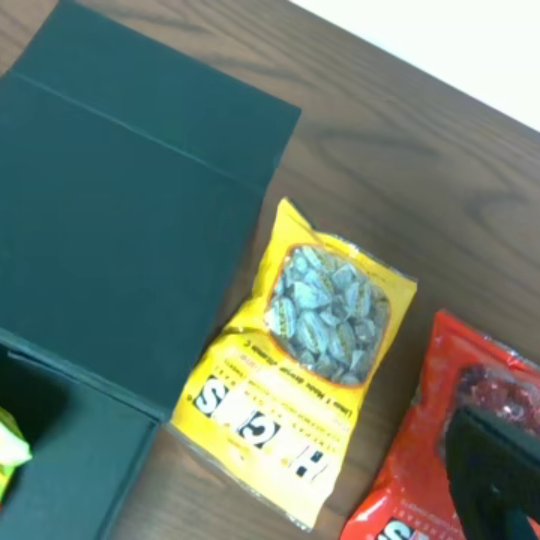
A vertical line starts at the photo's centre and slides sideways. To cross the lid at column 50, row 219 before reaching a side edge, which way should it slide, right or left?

left

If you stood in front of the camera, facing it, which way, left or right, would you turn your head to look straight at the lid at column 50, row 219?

right

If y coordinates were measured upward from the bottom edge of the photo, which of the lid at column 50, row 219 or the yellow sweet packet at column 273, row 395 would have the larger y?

the lid

